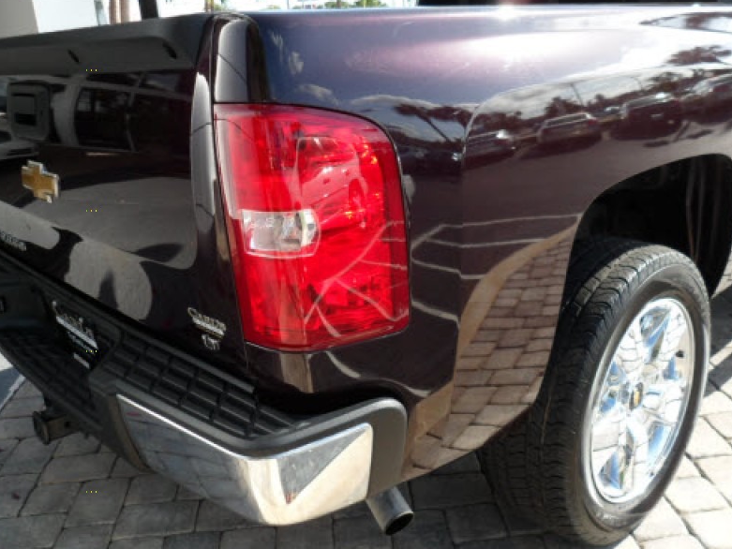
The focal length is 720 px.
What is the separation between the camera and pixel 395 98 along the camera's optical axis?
1409mm

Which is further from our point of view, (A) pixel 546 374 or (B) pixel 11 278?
(B) pixel 11 278

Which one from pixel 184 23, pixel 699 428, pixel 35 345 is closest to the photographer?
pixel 184 23

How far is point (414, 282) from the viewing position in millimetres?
1481

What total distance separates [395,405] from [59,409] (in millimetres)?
1099

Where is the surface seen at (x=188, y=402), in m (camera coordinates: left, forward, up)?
(0.37, 1.54, -0.27)

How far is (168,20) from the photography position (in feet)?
4.70

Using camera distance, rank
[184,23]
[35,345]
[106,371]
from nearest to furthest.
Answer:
[184,23] < [106,371] < [35,345]

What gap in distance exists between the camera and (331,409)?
1.50 m

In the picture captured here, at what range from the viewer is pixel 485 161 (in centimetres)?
151

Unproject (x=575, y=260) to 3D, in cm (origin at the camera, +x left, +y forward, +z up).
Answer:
(-57, 196, 4)

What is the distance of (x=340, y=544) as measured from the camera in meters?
2.30

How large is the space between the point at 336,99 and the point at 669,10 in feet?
4.02

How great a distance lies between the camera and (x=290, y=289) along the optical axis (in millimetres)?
1406

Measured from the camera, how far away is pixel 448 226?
58.6 inches

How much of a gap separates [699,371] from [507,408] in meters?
0.95

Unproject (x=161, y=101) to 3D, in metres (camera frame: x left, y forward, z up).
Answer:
(0.43, 1.50, 0.36)

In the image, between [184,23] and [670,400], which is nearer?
[184,23]

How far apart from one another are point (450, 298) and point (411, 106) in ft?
1.35

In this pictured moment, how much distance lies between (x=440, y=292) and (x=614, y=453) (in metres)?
1.03

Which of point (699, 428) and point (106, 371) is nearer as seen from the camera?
point (106, 371)

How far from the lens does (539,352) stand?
5.86ft

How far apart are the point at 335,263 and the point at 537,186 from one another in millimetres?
535
